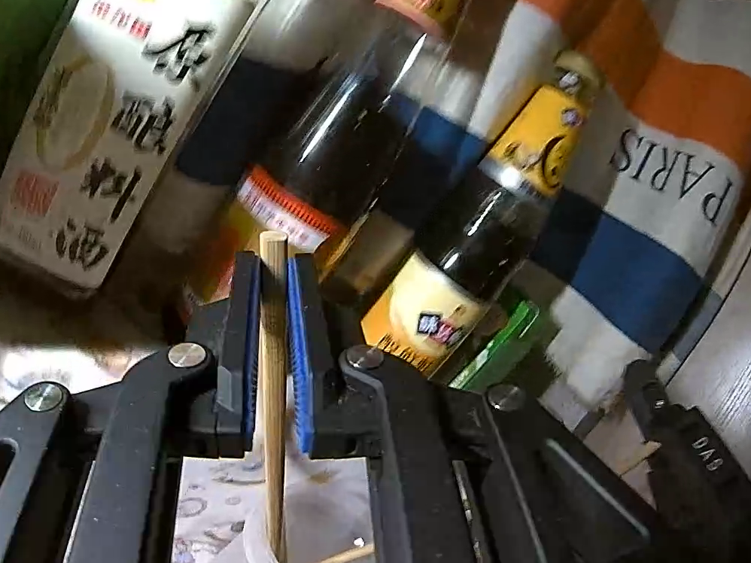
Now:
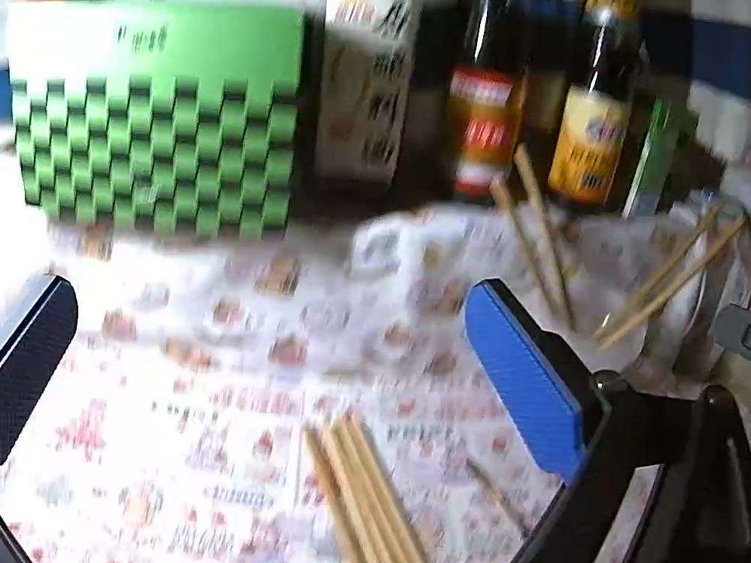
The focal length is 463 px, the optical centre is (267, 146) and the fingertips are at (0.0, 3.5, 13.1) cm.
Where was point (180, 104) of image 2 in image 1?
out of view
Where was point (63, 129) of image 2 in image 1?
out of view
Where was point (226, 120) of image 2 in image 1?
out of view
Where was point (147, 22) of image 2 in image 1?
out of view
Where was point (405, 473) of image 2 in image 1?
out of view
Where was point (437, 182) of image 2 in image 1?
[172, 319]
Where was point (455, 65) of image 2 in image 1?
[261, 159]
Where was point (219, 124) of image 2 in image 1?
out of view
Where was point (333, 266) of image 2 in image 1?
out of view
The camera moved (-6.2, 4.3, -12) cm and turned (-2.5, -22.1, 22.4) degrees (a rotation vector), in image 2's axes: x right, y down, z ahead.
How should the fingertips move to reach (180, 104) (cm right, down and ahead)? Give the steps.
Match in image 1: out of view, so can't triangulate
Depth by eye ≈ 25.3 cm
Right of the camera = (x - centre x) × depth / focal length = (180 - 267) × 25.3 / 463 = -4.8 cm
Down from the camera = (y - centre y) × depth / focal length = (104 - 146) × 25.3 / 463 = -2.3 cm
From the fingertips = (right, down, depth) - fingertips = (-4.8, -2.3, 25.3) - (0.0, 3.5, 13.1) = (-4.8, -5.8, 12.2) cm
Between the fingers? no
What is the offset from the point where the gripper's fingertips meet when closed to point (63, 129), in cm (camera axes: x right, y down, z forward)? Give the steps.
Match in image 1: out of view, so can't triangulate
Depth by eye ≈ 26.0 cm
Right of the camera ≈ -12.3 cm
Down from the camera ≈ -1.0 cm
From the fingertips = (right, down, depth) - fingertips = (-12.3, -1.0, 26.0) - (0.0, 3.5, 13.1) = (-12.3, -4.5, 12.9) cm
Between the fingers? no
